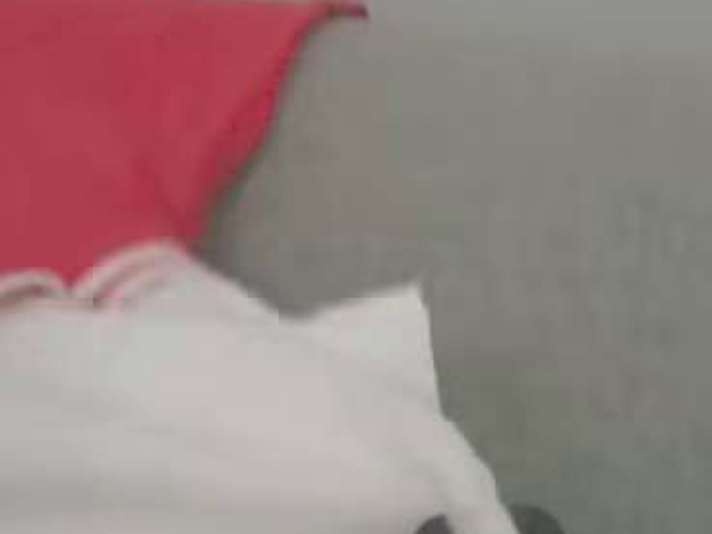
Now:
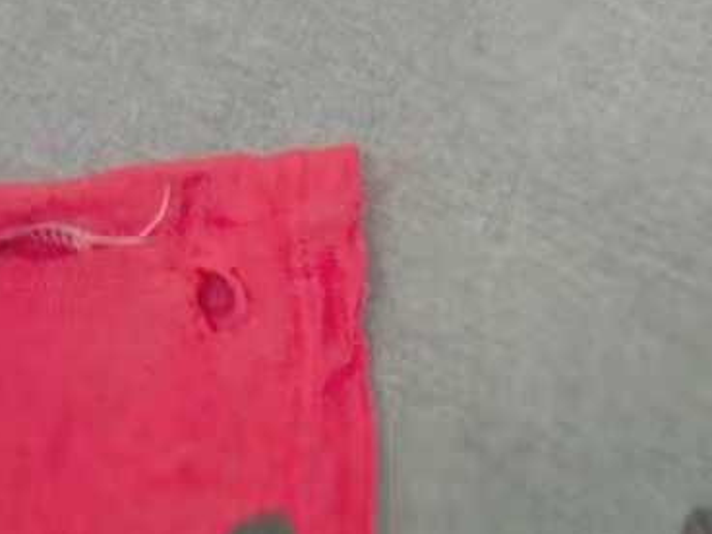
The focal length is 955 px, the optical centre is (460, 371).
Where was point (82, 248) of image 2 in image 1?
moved
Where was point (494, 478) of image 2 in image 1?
out of view
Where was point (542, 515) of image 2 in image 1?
out of view
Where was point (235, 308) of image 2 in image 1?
moved
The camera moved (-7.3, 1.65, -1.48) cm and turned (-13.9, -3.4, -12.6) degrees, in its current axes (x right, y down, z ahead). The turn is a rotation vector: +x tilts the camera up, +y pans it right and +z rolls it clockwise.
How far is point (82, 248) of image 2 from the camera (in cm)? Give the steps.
In image 1: it moved, so can't triangulate
Depth by eye ≈ 20.5 cm
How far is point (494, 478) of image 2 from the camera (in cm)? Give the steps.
In image 1: out of view, so can't triangulate
Depth by eye ≈ 19.7 cm
